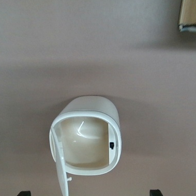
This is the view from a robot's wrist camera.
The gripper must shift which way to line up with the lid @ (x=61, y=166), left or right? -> I'd say left.
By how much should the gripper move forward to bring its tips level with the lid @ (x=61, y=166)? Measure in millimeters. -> 183 mm forward.
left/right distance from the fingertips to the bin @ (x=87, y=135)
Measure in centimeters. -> Should be 3.5 cm left.
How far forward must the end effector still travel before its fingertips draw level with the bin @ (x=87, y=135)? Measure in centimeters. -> 33.4 cm or so.
